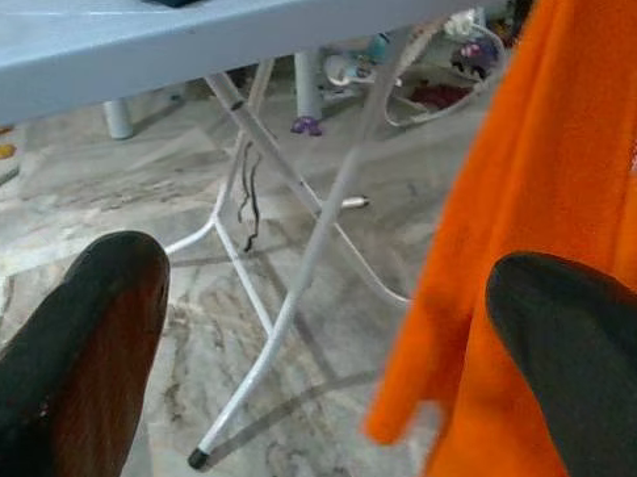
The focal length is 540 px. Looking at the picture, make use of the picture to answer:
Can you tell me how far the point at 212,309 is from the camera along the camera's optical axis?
3.757 feet

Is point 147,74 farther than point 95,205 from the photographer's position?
No

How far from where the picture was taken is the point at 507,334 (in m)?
0.098

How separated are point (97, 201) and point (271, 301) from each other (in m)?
0.676

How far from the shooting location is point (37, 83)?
0.351 m

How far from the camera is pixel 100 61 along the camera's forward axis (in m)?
0.362

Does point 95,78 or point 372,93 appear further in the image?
point 372,93

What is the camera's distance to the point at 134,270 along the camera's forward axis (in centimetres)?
8.4

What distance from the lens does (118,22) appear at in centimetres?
38.6

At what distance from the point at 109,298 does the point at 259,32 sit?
1.162ft

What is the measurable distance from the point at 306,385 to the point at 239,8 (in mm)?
748

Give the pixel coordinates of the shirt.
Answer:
(564, 153)

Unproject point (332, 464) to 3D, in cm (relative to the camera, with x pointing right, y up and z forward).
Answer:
(2.4, -37.3, 87.7)

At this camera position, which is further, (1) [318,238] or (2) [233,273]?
(2) [233,273]

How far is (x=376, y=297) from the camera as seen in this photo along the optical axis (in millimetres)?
1141

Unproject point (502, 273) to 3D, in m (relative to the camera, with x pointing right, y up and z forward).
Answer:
(0.034, -0.007, 0.100)

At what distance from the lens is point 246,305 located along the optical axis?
3.757ft

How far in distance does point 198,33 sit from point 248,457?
0.727 m
